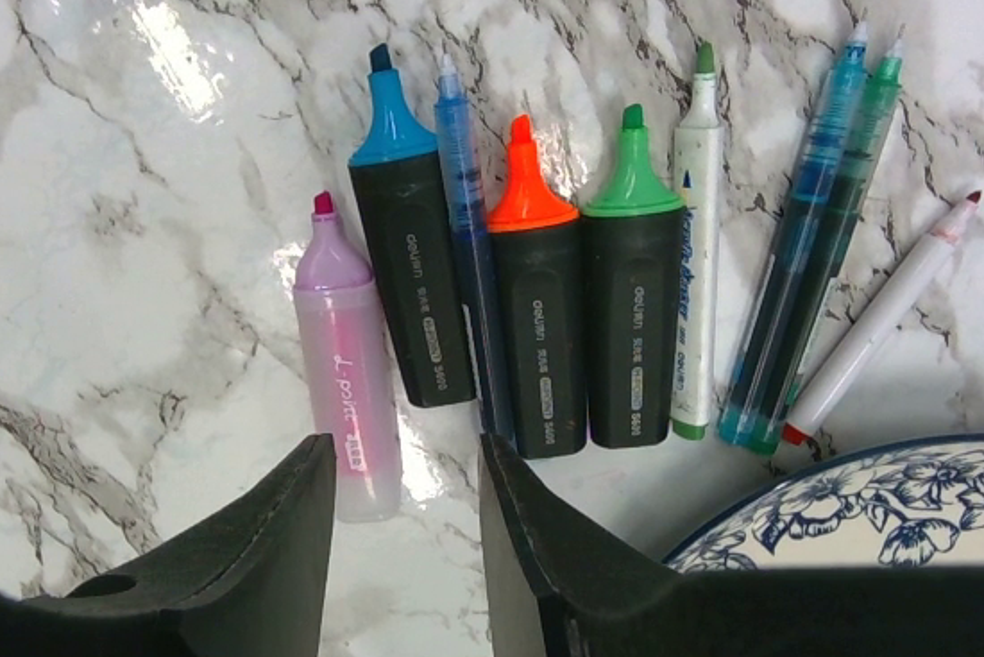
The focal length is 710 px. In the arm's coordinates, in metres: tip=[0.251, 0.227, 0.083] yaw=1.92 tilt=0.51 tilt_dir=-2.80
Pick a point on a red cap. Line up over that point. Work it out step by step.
Red cap: pixel (530, 206)
Where the gripper would land: (411, 356)
Gap right in the picture ≈ 0.032 m
Gap up in the picture ≈ 0.043 m
Picture right, in the arm's axes = (cos(yaw), sin(yaw)) = (cos(1.92), sin(1.92)) = (-0.342, 0.940)
Picture up, in the arm's axes = (-sin(yaw), cos(yaw)) = (-0.940, -0.342)
Move = gap right · picture right + gap up · picture up = 0.032 · (-0.342, 0.940) + 0.043 · (-0.940, -0.342) = (-0.051, 0.015) m
New position = tip + move = (0.251, 0.227) + (-0.051, 0.015) = (0.200, 0.242) m
Length of the move = √((-0.051)² + 0.015²) = 0.053 m
Lined up to begin with (within 0.02 m)? 0.053 ≥ 0.02, so no
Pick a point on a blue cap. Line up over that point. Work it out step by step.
Blue cap: pixel (396, 138)
Where the gripper would land: (411, 356)
Gap right in the picture ≈ -0.002 m
Gap up in the picture ≈ 0.060 m
Picture right, in the arm's axes = (cos(yaw), sin(yaw)) = (cos(1.92), sin(1.92)) = (-0.342, 0.940)
Picture up, in the arm's axes = (-sin(yaw), cos(yaw)) = (-0.940, -0.342)
Move = gap right · picture right + gap up · picture up = -0.002 · (-0.342, 0.940) + 0.060 · (-0.940, -0.342) = (-0.056, -0.022) m
New position = tip + move = (0.251, 0.227) + (-0.056, -0.022) = (0.195, 0.205) m
Length of the move = √((-0.056)² + (-0.022)²) = 0.060 m
Lined up to begin with (within 0.02 m)? 0.060 ≥ 0.02, so no
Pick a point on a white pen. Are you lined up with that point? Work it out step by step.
White pen: pixel (936, 246)
Where the gripper would land: (411, 356)
Gap right in the picture ≈ 0.147 m
Gap up in the picture ≈ 0.030 m
Picture right, in the arm's axes = (cos(yaw), sin(yaw)) = (cos(1.92), sin(1.92)) = (-0.342, 0.940)
Picture up, in the arm's axes = (-sin(yaw), cos(yaw)) = (-0.940, -0.342)
Move = gap right · picture right + gap up · picture up = 0.147 · (-0.342, 0.940) + 0.030 · (-0.940, -0.342) = (-0.078, 0.128) m
New position = tip + move = (0.251, 0.227) + (-0.078, 0.128) = (0.173, 0.355) m
Length of the move = √((-0.078)² + 0.128²) = 0.150 m
Lined up (within 0.02 m)? 0.150 ≥ 0.02, so no
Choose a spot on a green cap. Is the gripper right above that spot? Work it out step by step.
Green cap: pixel (634, 194)
Where the gripper would land: (411, 356)
Gap right in the picture ≈ 0.058 m
Gap up in the picture ≈ 0.046 m
Picture right, in the arm's axes = (cos(yaw), sin(yaw)) = (cos(1.92), sin(1.92)) = (-0.342, 0.940)
Picture up, in the arm's axes = (-sin(yaw), cos(yaw)) = (-0.940, -0.342)
Move = gap right · picture right + gap up · picture up = 0.058 · (-0.342, 0.940) + 0.046 · (-0.940, -0.342) = (-0.063, 0.039) m
New position = tip + move = (0.251, 0.227) + (-0.063, 0.039) = (0.188, 0.266) m
Length of the move = √((-0.063)² + 0.039²) = 0.074 m
Lined up (within 0.02 m)? 0.074 ≥ 0.02, so no
